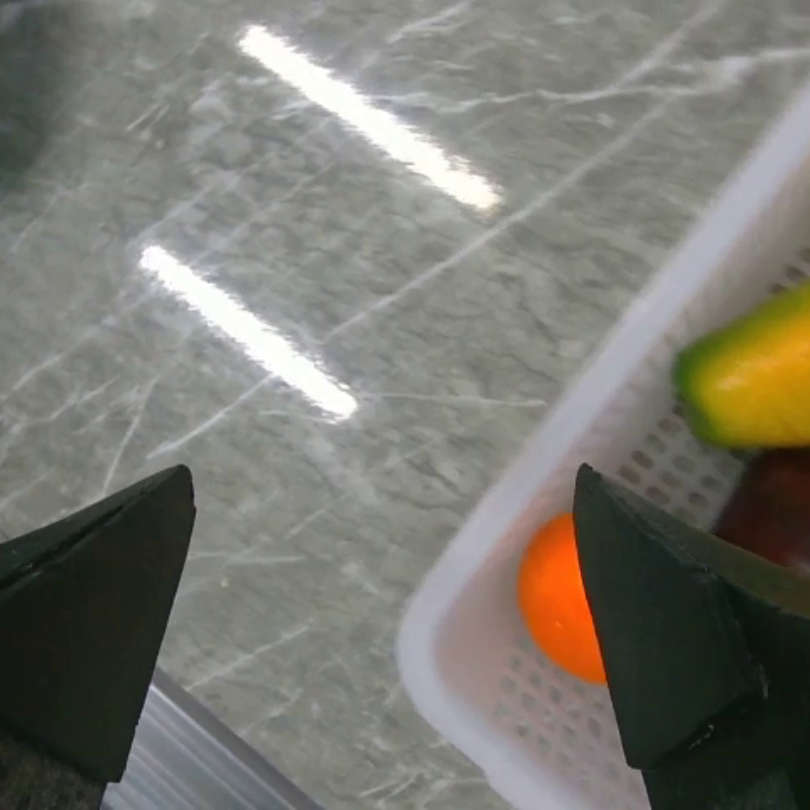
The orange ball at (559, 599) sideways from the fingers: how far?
For the orange ball at (559, 599): 2.6 inches right.
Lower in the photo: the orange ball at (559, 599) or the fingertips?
The orange ball at (559, 599) is lower in the photo.
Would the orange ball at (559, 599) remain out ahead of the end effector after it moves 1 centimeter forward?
Yep
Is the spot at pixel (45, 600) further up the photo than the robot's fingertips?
Nope.
